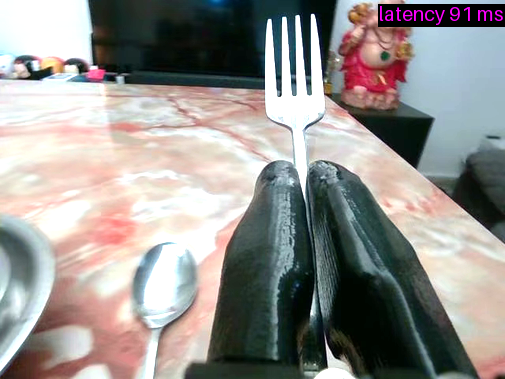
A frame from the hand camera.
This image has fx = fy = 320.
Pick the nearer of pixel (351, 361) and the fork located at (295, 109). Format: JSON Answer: {"answer": "pixel (351, 361)"}
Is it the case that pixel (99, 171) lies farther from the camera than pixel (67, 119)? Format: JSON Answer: {"answer": false}
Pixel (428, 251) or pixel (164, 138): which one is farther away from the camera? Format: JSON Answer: {"answer": "pixel (164, 138)"}
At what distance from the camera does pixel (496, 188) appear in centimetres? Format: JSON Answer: {"answer_cm": 95.4}
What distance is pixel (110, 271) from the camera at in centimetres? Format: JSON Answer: {"answer_cm": 22.7}
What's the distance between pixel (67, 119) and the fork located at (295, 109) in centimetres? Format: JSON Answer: {"answer_cm": 51.8}
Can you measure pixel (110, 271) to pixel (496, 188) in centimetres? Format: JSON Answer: {"answer_cm": 111.3}
